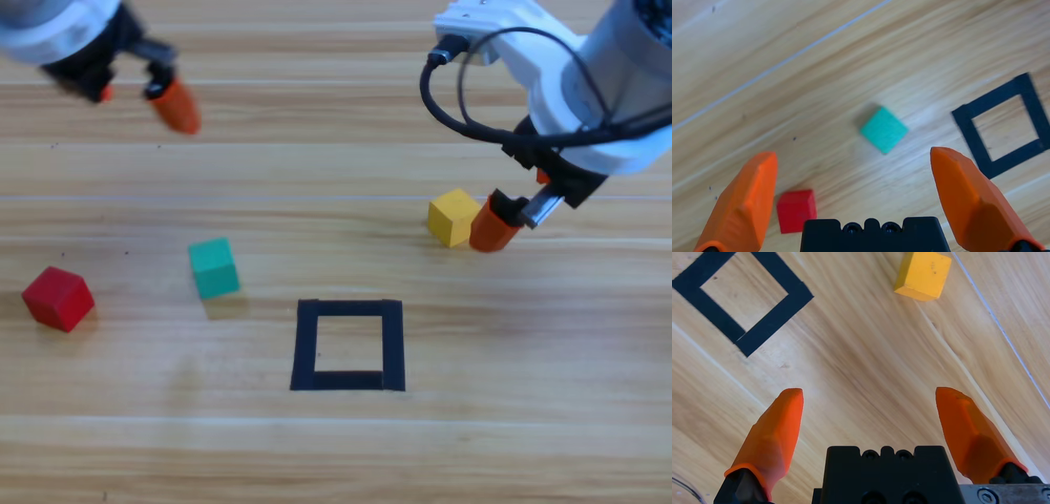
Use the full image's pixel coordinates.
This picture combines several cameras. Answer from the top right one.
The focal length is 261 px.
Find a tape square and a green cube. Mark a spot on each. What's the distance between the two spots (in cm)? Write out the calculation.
Tape square: at (989, 97), depth ≈ 31.8 cm
Green cube: at (883, 128), depth ≈ 28.9 cm
Difference across the image ≈ 14.2 cm
Depth difference = 31.8 - 28.9 = 2.9 cm
Total distance = sqrt(difference across the image^2 + depth difference^2) = sqrt(14.2^2 + 2.9^2) = 14.5 cm
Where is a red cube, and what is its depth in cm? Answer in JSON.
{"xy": [797, 210], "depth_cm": 31.0}
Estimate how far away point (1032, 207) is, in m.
0.338
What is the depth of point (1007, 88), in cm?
31.5
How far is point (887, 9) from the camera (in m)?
0.307
